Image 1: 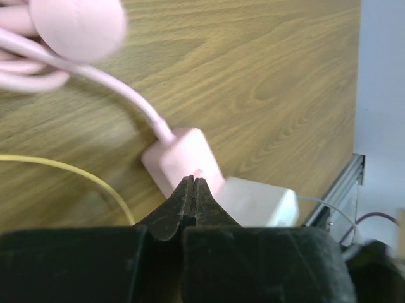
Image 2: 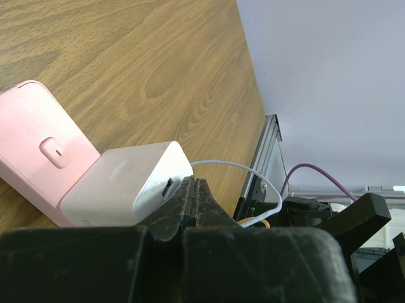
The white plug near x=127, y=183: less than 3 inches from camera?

No.

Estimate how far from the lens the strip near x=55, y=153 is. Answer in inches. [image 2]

5.4 inches.

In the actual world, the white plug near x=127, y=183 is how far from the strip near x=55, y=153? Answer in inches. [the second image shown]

1.8 inches.

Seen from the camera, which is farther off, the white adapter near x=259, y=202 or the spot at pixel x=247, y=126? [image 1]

The spot at pixel x=247, y=126.

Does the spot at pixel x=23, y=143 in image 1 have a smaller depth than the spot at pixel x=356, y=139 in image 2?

Yes.

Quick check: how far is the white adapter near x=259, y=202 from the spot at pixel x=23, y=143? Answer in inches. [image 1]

5.7 inches.

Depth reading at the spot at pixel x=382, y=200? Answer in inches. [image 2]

6.0 inches.

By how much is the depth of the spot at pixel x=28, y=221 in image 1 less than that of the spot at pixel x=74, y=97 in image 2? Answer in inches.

1.7 inches.

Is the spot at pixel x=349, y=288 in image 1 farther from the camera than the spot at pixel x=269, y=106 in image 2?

No.

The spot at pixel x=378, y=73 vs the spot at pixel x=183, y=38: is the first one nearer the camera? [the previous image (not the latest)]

No.

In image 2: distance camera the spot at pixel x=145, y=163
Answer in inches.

5.4 inches.

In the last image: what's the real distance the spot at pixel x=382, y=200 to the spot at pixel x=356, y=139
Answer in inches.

22.4 inches.

